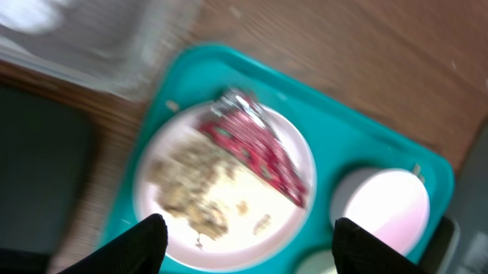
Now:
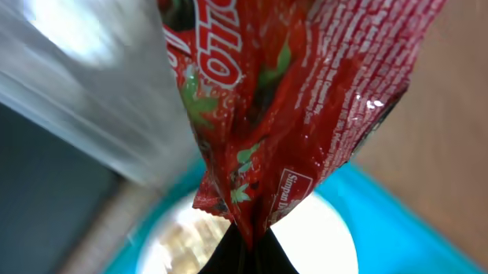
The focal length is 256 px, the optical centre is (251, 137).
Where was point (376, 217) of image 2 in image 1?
[316, 110]
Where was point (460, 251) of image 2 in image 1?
[388, 122]
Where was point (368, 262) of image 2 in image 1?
[320, 150]
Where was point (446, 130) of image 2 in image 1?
[352, 24]
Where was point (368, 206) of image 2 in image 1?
[306, 103]
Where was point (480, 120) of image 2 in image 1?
[376, 9]
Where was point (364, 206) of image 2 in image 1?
[303, 104]
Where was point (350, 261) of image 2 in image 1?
[304, 151]
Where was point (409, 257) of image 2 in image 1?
[351, 136]
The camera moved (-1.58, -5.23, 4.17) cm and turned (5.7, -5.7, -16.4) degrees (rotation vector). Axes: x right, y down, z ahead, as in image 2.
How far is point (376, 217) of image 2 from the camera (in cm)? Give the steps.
In image 1: (316, 110)
Lens distortion: small
With the camera's turn undone = (316, 110) rotated by (-5.7, 5.7, 16.4) degrees = (345, 158)
Disparity in y = 158 - 217 = -59 px
Pixels from centre = 158 - 137 = 21 px
Depth = (focal length · move down - pixels from centre · move ahead) / disparity = (256 · (-5.23) - 21 · 4.17) / (-59) = (-1338.88 - 87.57) / (-59) = -1426.45 / (-59) = 24.2 cm
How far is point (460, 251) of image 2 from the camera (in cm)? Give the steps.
In image 1: (388, 122)
Lens distortion: small
With the camera's turn undone = (388, 122) rotated by (-5.7, 5.7, 16.4) degrees = (418, 193)
Disparity in y = 193 - 251 = -58 px
Pixels from centre = 193 - 137 = 56 px
Depth = (focal length · move down - pixels from centre · move ahead) / disparity = (256 · (-5.23) - 56 · 4.17) / (-58) = (-1338.88 - 233.52) / (-58) = -1572.4 / (-58) = 27.1 cm
